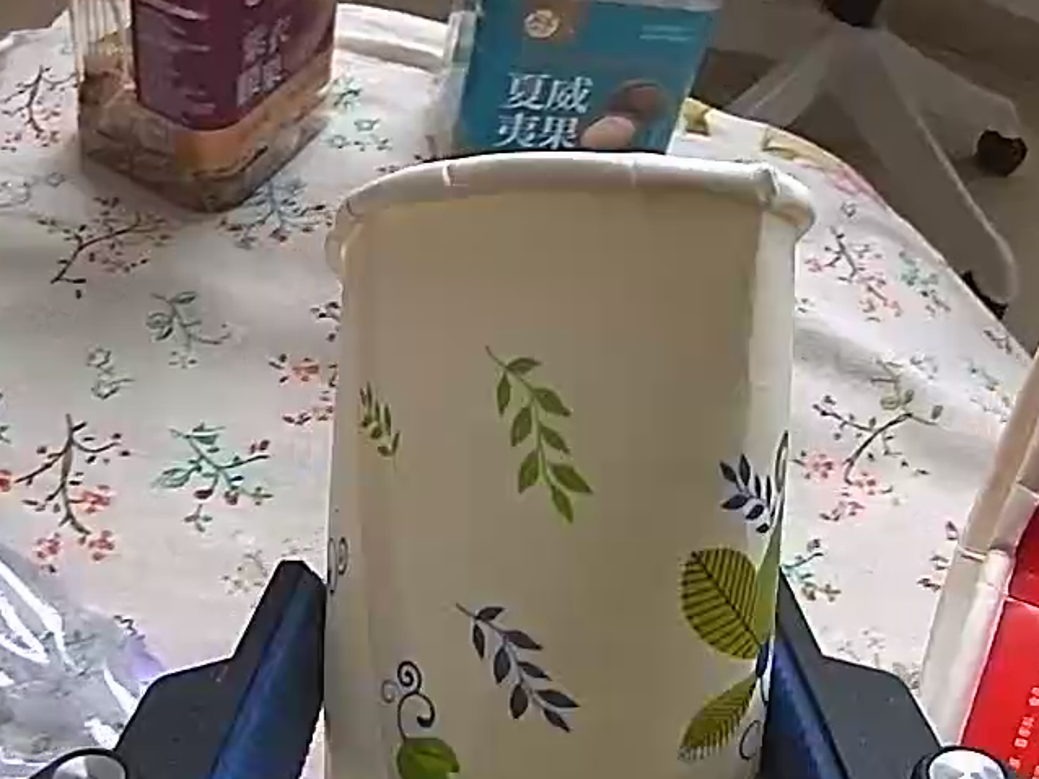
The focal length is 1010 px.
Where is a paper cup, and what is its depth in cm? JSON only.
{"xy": [561, 440], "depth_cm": 8.9}
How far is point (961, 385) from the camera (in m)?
0.433
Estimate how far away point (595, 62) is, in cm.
37.3
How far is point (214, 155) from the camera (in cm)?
38.3
